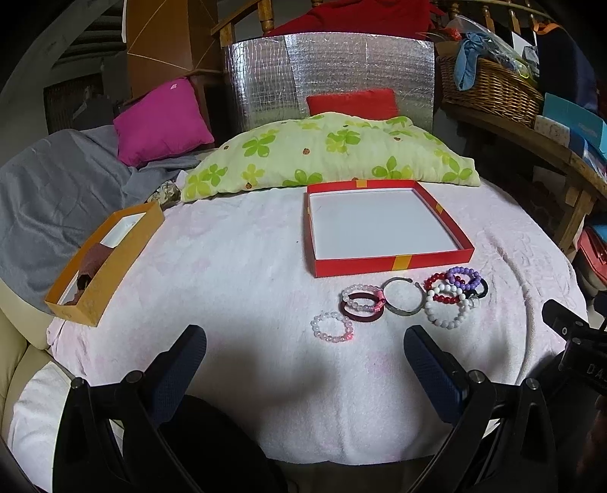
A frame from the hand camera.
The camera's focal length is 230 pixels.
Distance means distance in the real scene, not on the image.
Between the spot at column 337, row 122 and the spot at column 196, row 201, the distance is 0.508 m.
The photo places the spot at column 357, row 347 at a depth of 0.253 m.
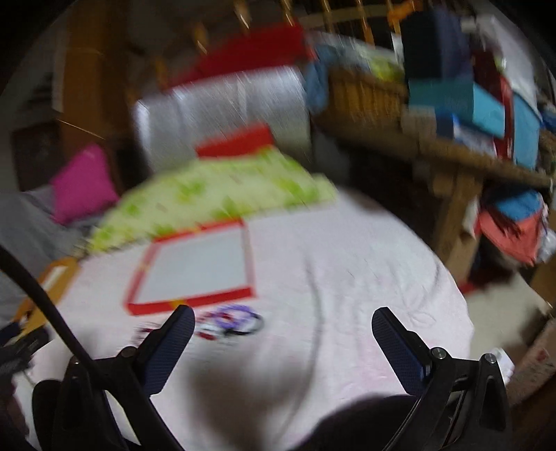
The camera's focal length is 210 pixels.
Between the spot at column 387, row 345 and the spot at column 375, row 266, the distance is 0.317 m.
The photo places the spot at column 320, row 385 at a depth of 0.213 m.
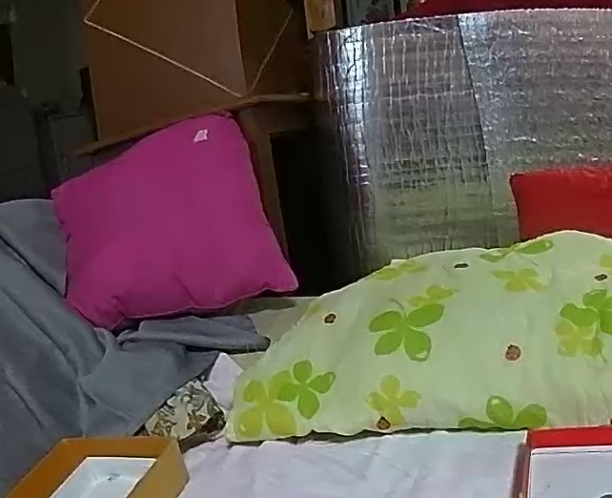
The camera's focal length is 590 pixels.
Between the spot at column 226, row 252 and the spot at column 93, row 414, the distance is 0.336 m.
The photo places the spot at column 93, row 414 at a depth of 0.785 m.
